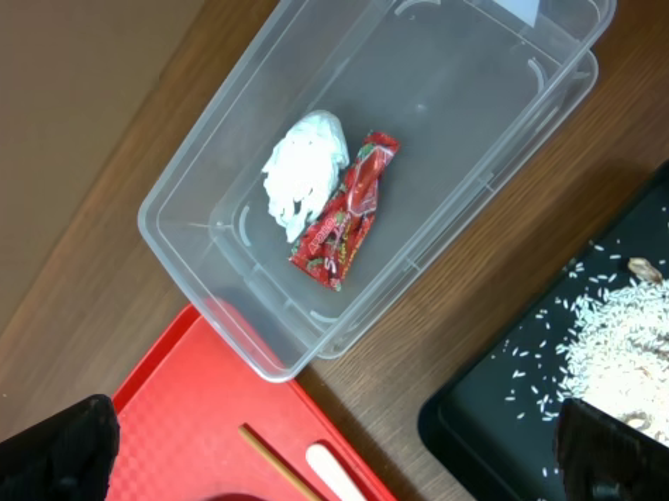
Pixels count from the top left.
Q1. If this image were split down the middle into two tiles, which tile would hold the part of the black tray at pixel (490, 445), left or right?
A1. right

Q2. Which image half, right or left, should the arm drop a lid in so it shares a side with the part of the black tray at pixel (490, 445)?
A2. right

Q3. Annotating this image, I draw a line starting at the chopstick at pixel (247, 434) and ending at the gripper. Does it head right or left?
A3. right

